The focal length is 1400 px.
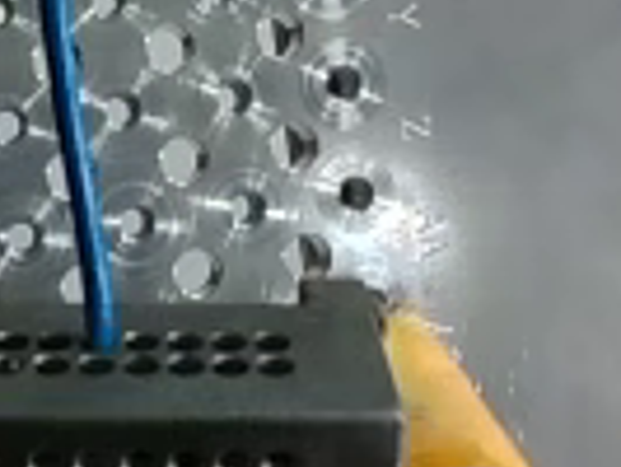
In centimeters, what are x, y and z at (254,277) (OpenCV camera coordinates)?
(-1.0, 0.8, 25.0)

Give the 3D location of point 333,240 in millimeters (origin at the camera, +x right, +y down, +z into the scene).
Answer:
(4, 1, 253)

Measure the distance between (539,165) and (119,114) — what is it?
0.077m

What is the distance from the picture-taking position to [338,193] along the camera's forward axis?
0.254 m

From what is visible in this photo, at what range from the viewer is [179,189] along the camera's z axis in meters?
0.246

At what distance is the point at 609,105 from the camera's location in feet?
0.870

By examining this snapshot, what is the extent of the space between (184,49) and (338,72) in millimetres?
28

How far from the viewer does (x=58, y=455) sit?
0.103 metres

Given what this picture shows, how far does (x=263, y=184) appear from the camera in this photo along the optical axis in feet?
0.819

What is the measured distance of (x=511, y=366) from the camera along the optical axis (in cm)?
26.3

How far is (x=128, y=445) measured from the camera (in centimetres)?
10.4

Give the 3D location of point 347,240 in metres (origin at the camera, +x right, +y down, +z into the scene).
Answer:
(0.007, 0.001, 0.254)

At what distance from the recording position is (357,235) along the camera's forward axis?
0.835 feet

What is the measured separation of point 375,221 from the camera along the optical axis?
0.255 metres
